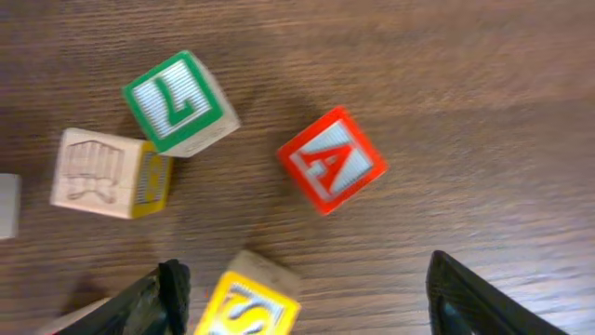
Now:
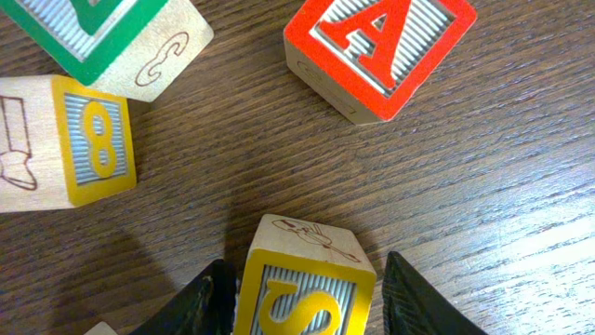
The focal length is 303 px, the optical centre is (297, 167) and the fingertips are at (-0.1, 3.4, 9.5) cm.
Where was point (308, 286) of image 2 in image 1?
[255, 303]
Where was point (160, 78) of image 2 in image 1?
[198, 147]
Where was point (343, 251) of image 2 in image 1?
[284, 287]
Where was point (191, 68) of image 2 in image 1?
[220, 142]
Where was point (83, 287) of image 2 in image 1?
[103, 268]
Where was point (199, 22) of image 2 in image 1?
[233, 123]
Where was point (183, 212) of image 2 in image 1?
[188, 234]
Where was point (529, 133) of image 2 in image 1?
[432, 238]
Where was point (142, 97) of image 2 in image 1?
[185, 155]
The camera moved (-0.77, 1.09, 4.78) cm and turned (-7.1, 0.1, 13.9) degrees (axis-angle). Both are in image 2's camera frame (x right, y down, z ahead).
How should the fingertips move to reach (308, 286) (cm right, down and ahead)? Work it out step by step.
In image 1: (255, 303)
Lens distortion: small
With the camera's turn undone = (255, 303) rotated by (7.1, -0.1, -13.9) degrees = (284, 266)
Parallax in x = 284 - 308 = -24 px
Pixels from centre = 284 - 297 = -13 px
Depth = (focal length × move right - pixels from centre × move ahead) / parallax = (303 × (-0.77) - (-13) × 4.78) / (-24) = (-233.31 - (-62.14)) / (-24) = -171.17 / (-24) = 7.1 cm
Right of the camera = (x - centre x) × depth / focal length = (308 - 297) × 7.1 / 303 = 0.3 cm
Down from the camera = (y - centre y) × depth / focal length = (286 - 167) × 7.1 / 303 = 2.8 cm
Offset = (right, down, depth) - fingertips = (0.3, 2.8, 7.1) - (-0.1, 3.4, 9.5) = (0.4, -0.6, -2.4) cm
Between the fingers? maybe
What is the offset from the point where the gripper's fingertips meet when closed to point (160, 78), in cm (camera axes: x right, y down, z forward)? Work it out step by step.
In image 1: (198, 147)
Lens distortion: small
With the camera's turn undone = (198, 147) rotated by (7.1, -0.1, -13.9) degrees = (190, 134)
Parallax in y = 134 - 78 = 56 px
Pixels from centre = 134 - 167 = -33 px
Depth = (focal length × move down - pixels from centre × move ahead) / parallax = (303 × 1.09 - (-33) × 4.78) / 56 = (330.27 - (-157.74)) / 56 = 488.01 / 56 = 8.7 cm
Right of the camera = (x - centre x) × depth / focal length = (160 - 297) × 8.7 / 303 = -3.9 cm
Down from the camera = (y - centre y) × depth / focal length = (78 - 167) × 8.7 / 303 = -2.6 cm
Offset = (right, down, depth) - fingertips = (-3.9, -2.6, 8.7) - (-0.1, 3.4, 9.5) = (-3.8, -6.0, -0.8) cm
Between the fingers? no
